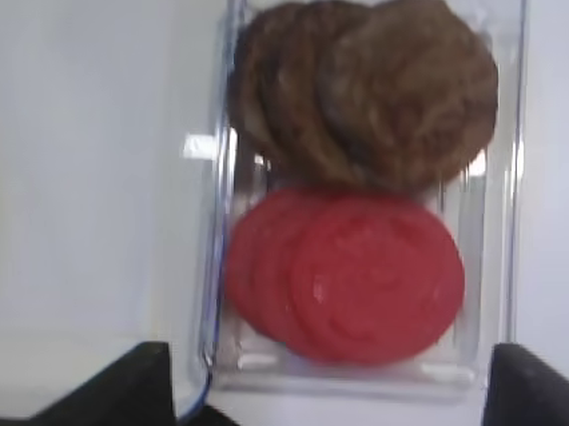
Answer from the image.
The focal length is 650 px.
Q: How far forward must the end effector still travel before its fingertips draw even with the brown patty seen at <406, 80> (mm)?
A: Still 179 mm.
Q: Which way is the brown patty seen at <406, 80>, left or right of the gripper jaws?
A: My answer: right.
